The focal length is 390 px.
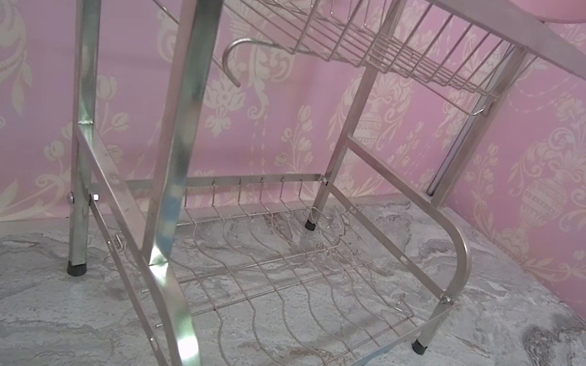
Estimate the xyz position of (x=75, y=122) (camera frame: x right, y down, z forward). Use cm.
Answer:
(-16.9, -4.3, 33.2)

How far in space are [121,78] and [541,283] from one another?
0.77m

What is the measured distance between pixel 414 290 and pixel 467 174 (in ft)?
1.44

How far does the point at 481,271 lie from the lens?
26.43 inches

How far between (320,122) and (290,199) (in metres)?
0.13

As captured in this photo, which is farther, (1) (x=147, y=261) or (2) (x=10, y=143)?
(2) (x=10, y=143)

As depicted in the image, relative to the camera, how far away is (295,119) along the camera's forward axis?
58.9 cm

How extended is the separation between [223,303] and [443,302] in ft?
0.79

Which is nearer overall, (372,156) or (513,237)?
(372,156)

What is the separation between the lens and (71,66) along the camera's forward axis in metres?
0.41

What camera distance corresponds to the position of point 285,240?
0.56 metres

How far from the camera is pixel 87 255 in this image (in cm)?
42.4

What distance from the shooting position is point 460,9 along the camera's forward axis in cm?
15.1

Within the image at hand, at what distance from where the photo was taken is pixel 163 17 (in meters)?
0.43

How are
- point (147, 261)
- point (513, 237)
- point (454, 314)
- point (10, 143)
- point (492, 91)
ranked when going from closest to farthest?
point (147, 261) < point (492, 91) < point (10, 143) < point (454, 314) < point (513, 237)

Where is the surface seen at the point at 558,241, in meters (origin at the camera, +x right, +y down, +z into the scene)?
(0.536, 0.111, 0.736)

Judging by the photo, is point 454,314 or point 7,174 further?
point 454,314

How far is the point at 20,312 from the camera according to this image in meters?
0.35

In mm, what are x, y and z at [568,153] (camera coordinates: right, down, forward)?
(542, -53, 727)

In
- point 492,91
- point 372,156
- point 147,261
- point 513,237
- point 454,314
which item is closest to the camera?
point 147,261

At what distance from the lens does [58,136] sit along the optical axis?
43.5cm

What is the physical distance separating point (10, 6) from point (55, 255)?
0.21 metres

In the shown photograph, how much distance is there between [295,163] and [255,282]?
0.738 feet
